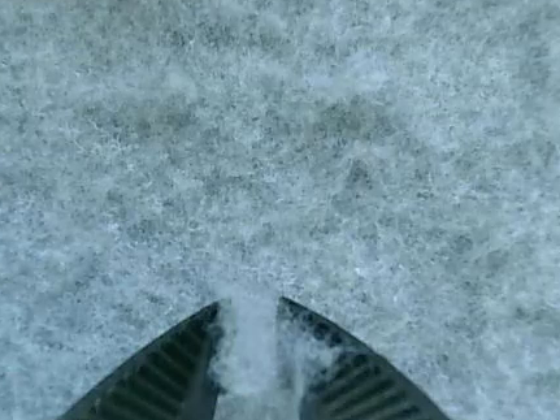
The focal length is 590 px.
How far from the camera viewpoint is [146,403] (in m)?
0.10

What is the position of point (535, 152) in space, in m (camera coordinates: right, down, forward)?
(0.059, -0.013, 0.138)

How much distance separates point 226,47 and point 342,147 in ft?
0.12

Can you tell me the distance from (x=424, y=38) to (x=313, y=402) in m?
0.09

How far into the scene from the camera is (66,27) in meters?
0.14

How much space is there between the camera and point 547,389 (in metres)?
0.13

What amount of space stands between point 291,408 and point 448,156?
0.222 feet

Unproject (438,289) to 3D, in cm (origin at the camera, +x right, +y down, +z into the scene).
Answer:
(3.6, 1.8, 13.4)

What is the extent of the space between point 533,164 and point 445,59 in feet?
0.10

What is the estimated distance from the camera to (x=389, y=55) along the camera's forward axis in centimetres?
14.0

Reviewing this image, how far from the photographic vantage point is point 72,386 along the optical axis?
5.22 inches

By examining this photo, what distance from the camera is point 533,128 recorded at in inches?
5.44

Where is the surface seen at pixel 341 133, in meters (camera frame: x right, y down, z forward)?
(0.014, -0.018, 0.138)

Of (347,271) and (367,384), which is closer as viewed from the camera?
(367,384)

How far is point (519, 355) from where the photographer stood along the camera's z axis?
0.13 meters

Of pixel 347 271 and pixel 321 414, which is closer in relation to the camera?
pixel 321 414

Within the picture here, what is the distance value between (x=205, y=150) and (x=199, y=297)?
0.113ft

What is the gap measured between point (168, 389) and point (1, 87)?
0.285 feet

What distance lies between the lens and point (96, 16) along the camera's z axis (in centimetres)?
14.2

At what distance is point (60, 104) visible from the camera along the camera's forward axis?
5.51 inches

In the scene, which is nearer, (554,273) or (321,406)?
(321,406)
